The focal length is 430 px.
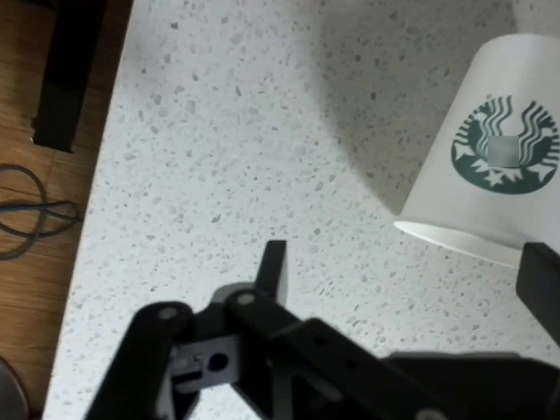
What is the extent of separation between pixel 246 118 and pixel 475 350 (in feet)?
0.615

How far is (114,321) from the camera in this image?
0.700 ft

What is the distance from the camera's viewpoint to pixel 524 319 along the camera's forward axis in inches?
9.79

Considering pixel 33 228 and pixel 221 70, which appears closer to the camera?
pixel 221 70

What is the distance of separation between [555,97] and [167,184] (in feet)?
0.566

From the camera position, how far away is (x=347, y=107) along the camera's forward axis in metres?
0.215

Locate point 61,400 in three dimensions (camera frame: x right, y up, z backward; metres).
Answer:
(-0.103, -0.091, -0.215)

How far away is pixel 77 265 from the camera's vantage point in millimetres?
208

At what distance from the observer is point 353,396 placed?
0.241ft

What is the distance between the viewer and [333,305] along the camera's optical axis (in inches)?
9.02

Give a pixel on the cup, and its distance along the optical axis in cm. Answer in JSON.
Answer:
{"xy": [503, 148], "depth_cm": 16.2}

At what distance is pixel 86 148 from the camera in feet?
3.560

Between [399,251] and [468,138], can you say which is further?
[399,251]

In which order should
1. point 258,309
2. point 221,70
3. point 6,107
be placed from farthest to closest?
point 6,107 > point 221,70 > point 258,309

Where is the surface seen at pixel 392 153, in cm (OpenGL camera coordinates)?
(5.9, 3.0, -22.2)

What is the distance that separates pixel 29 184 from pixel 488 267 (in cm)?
110.2

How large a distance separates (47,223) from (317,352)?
3.806 ft

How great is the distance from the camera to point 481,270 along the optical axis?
240 millimetres
